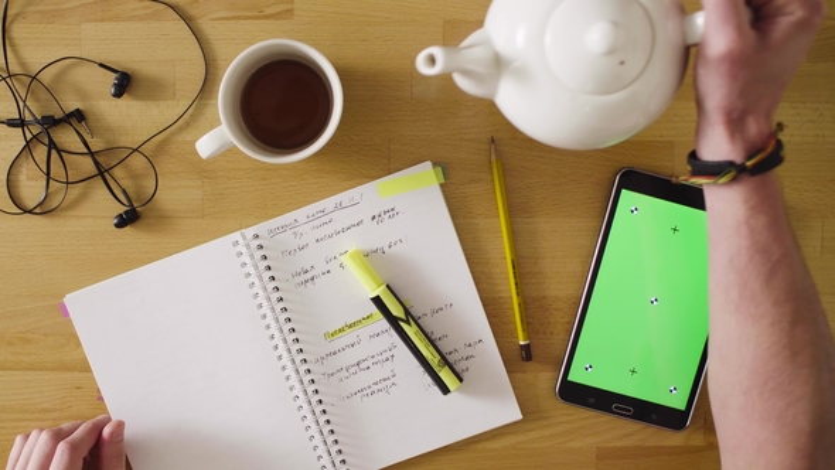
How wide do my fingers need to spread to hold the yellow highlighter pen near (404, 323) in inches? Just the number.
0.7
How wide do my fingers need to spread to hold the white ceramic mug near (234, 98) in inches? Just the number.
3.4
How wide do my fingers need to spread to hold the black tablet near (644, 307) in inches? Just the number.
3.9
how big is the yellow pencil near (510, 251) lengthwise
Give it in inches. Just the number.
6.8
Can you estimate how far the yellow pencil near (510, 251) is from the black tablet near (644, 307) in inches? Just the number.
4.5
So how long's the black tablet near (644, 307) in inches? Just the number.
7.5
